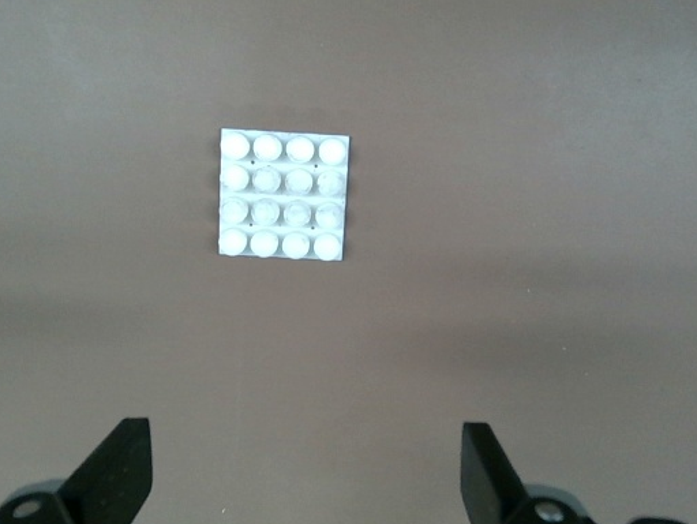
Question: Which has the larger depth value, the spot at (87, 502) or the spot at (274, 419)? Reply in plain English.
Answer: The spot at (274, 419) is further away.

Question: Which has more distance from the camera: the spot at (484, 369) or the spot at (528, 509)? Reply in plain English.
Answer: I'd go with the spot at (484, 369).

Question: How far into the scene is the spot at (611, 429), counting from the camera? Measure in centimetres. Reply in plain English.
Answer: Around 60.8 cm.

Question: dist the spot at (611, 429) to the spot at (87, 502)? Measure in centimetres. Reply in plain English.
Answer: The distance is about 62.4 cm.

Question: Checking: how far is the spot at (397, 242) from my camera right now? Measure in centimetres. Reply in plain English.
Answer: Close to 55.5 cm.

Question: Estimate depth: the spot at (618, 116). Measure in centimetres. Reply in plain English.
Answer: I'd say 53.3 cm.

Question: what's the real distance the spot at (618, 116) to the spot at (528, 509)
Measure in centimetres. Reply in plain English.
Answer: That's roughly 52.0 cm.

